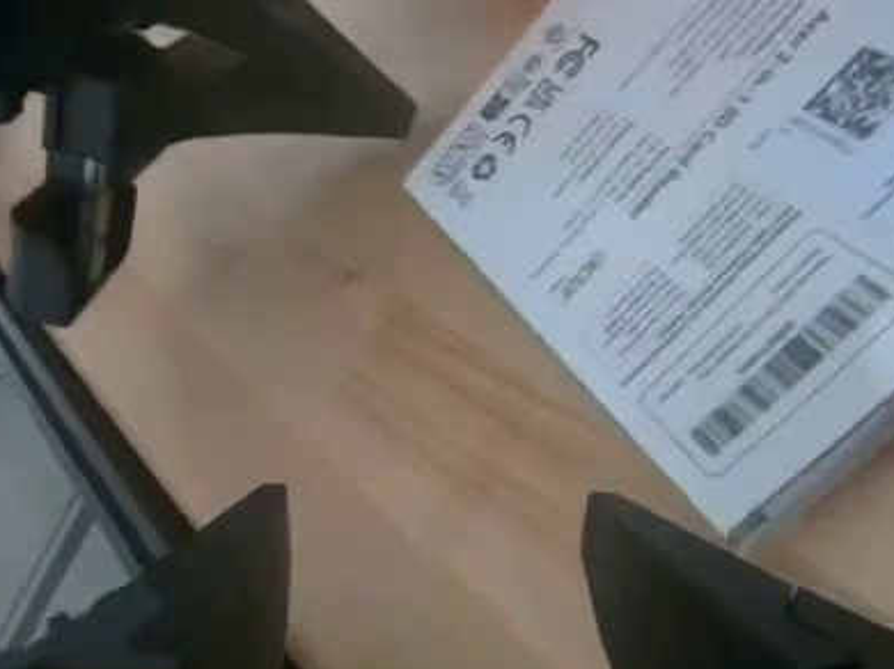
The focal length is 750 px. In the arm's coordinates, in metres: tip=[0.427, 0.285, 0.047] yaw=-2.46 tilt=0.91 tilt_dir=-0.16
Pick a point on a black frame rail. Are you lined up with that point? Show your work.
Black frame rail: pixel (5, 344)
Spot straight below the gripper: (617, 557)
Gap right in the picture ≈ -0.278 m
Gap up in the picture ≈ 0.107 m
Picture right, in the arm's axes = (cos(yaw), sin(yaw)) = (cos(-2.46), sin(-2.46)) = (-0.777, -0.630)
Picture up, in the arm's axes = (-sin(yaw), cos(yaw)) = (0.630, -0.777)
Move = gap right × picture right + gap up × picture up = -0.278 × (-0.777, -0.630) + 0.107 × (0.630, -0.777) = (0.283, 0.092) m
Target = tip + move = (0.427, 0.285) + (0.283, 0.092) = (0.710, 0.377) m
Length of the move = √(0.283² + 0.092²) = 0.298 m
Lined up (within 0.02 m)? 0.298 ≥ 0.02, so no
